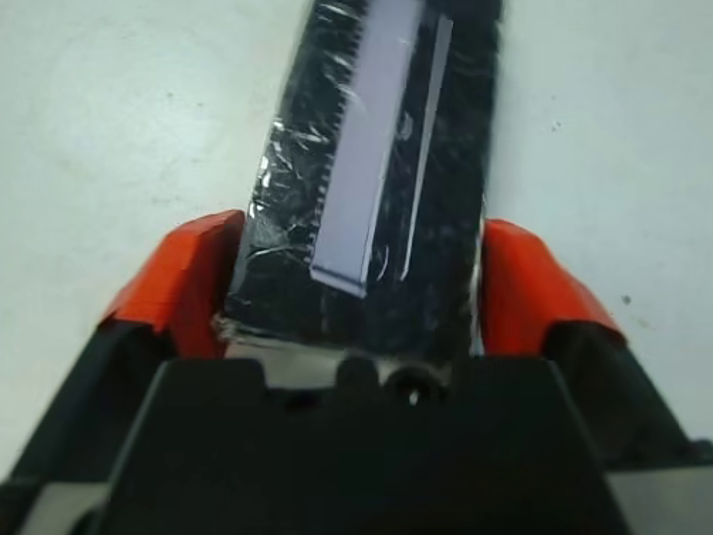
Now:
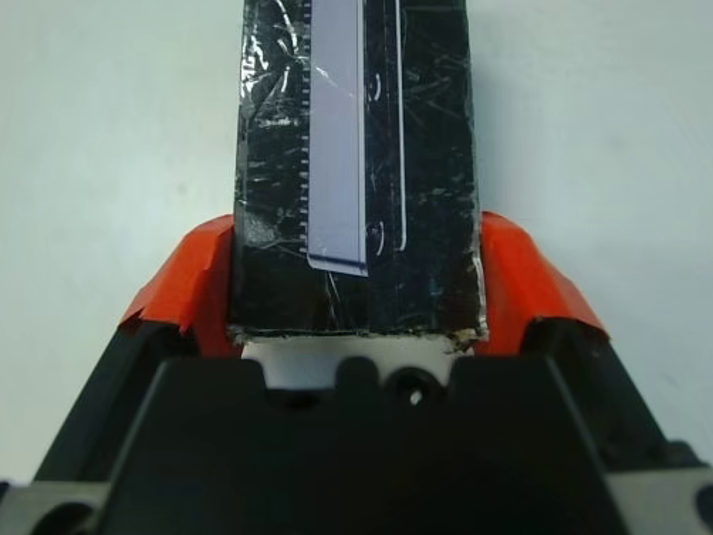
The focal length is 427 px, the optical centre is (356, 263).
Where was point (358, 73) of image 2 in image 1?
moved
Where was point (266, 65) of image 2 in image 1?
moved
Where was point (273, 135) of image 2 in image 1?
moved
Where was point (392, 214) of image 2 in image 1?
moved
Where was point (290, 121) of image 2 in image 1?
moved
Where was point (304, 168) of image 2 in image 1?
moved
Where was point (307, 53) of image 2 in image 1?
moved
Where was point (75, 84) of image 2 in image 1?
out of view
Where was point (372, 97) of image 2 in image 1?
moved
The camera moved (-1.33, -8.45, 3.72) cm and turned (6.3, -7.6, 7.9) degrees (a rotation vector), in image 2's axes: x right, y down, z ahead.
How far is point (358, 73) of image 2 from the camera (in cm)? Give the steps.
Same point in image 1: it moved, so can't triangulate
Depth ≈ 11.0 cm
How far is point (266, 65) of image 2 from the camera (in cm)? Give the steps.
Same point in image 1: it moved, so can't triangulate
Depth ≈ 11.2 cm
